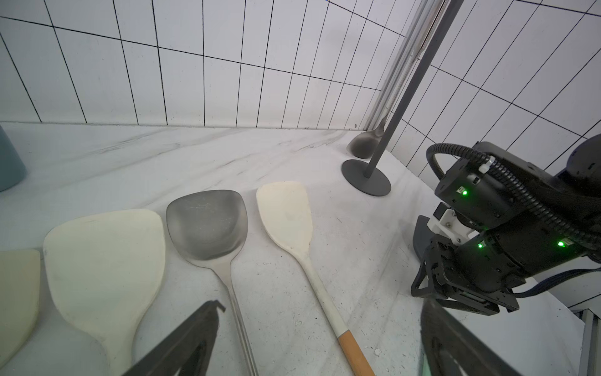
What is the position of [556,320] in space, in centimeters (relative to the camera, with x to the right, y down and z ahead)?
(46.6, 23.4, 39.8)

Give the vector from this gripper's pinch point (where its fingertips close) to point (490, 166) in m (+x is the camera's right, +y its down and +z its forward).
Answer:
(0.162, -0.070, 0.095)

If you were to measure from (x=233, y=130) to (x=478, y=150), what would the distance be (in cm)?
47.5

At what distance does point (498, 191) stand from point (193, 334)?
0.823ft

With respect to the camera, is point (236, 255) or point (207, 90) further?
point (207, 90)

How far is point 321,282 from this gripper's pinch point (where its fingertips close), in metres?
0.221

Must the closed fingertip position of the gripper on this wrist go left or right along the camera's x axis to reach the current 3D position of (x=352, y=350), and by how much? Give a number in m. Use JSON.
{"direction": "right", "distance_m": 0.047}

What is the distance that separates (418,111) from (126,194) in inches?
30.43

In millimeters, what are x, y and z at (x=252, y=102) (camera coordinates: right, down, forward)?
(-155, -213, 557)

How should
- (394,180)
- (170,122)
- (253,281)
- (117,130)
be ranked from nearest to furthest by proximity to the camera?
(253,281) < (117,130) < (170,122) < (394,180)

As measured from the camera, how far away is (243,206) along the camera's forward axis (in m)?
0.312

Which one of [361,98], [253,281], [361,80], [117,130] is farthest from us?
[361,98]

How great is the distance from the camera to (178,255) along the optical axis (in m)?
0.267

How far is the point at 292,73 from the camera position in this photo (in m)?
0.564

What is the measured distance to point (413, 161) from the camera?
730 millimetres

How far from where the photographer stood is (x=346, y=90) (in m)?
0.702

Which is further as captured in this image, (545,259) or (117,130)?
(117,130)

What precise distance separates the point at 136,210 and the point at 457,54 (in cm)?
79.2

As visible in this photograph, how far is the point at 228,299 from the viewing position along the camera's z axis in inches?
9.85

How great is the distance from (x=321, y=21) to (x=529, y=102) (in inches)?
20.39

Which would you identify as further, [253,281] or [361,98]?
[361,98]

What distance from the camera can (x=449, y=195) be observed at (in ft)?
0.713

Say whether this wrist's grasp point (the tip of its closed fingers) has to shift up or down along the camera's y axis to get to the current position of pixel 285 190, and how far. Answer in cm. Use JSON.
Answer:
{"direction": "up", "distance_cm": 4.7}

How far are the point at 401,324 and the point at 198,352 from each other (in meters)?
0.299

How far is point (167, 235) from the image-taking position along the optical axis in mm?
279

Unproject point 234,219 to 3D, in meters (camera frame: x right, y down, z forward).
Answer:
(-0.109, 0.040, 0.299)

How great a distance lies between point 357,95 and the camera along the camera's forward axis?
74.2 cm
